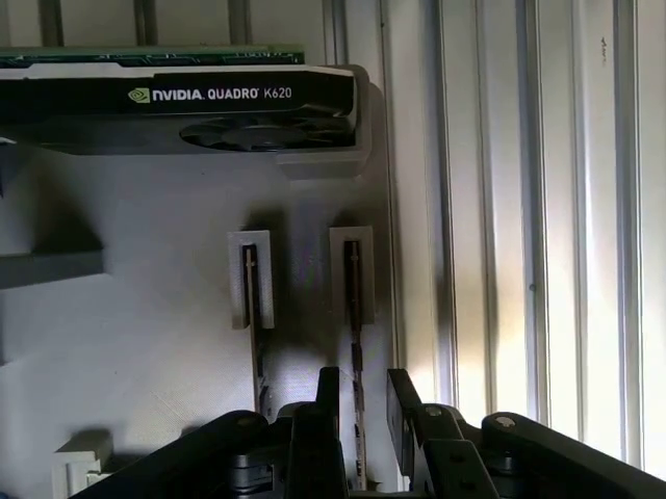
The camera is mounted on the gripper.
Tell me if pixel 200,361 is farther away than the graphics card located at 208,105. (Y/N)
Y

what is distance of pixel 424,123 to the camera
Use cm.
Approximately 16.6 cm.

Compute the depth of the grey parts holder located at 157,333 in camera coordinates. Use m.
Depth: 0.168 m.

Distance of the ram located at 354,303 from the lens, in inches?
Somewhere near 6.3 in.

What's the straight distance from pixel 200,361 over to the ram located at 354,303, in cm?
About 6.8 cm, straight-line.

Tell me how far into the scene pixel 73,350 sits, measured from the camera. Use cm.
It's about 16.8 cm away.

